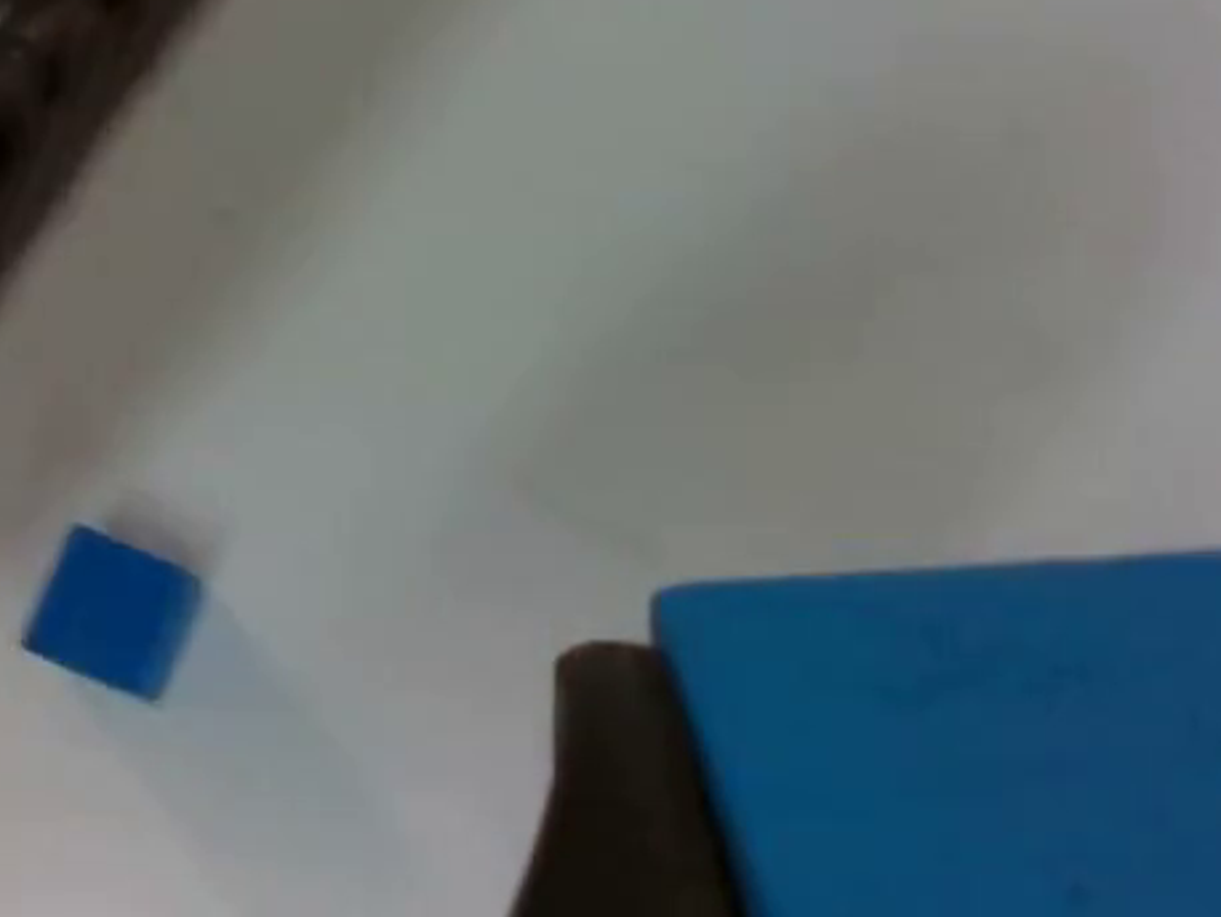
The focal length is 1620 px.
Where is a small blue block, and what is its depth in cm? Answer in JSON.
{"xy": [118, 609], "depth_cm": 35.0}
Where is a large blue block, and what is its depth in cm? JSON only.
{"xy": [1019, 742], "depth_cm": 10.2}
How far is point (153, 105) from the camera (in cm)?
41.1
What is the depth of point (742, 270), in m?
0.400
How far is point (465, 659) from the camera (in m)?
0.375
